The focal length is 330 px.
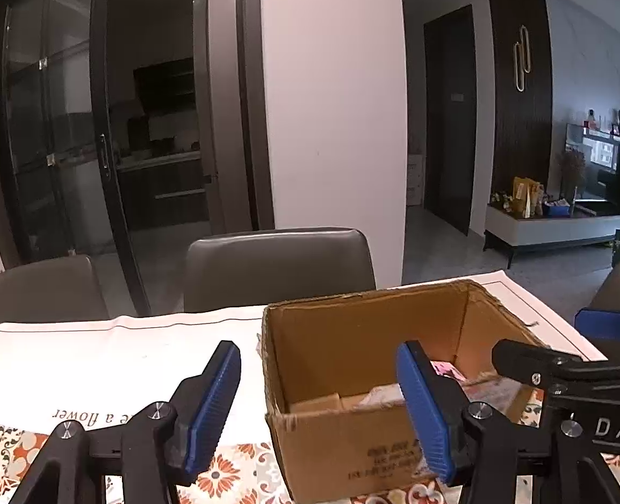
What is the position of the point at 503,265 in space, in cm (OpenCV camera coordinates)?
(144.2, 9.3, 216.2)

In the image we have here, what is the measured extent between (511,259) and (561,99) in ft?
5.061

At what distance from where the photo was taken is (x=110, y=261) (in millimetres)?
1473

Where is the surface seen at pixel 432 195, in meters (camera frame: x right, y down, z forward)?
(1.308, -0.610, 3.347)

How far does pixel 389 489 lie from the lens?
0.259 m

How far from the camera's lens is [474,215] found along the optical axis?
2.566 m

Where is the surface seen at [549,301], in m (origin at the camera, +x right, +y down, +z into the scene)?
(1.528, 0.302, 1.693)

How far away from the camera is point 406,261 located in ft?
7.712

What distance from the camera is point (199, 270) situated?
24.03 inches

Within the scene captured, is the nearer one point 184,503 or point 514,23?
point 184,503

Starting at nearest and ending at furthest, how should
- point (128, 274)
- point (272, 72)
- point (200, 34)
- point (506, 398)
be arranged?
1. point (506, 398)
2. point (272, 72)
3. point (200, 34)
4. point (128, 274)

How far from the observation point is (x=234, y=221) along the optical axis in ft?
5.024

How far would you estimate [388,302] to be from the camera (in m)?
0.335

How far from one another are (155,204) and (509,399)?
3453mm

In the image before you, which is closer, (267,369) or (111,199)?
(267,369)

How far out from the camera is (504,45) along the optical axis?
1.802 m

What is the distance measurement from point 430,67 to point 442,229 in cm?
170.9

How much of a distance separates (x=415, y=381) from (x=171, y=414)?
2.91 inches

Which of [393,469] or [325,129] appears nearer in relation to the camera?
[393,469]

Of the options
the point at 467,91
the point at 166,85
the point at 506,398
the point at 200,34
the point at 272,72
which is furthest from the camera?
the point at 166,85

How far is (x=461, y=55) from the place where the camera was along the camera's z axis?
2.289 metres

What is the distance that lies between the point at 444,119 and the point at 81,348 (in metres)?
3.282

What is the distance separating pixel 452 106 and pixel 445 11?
0.975 meters
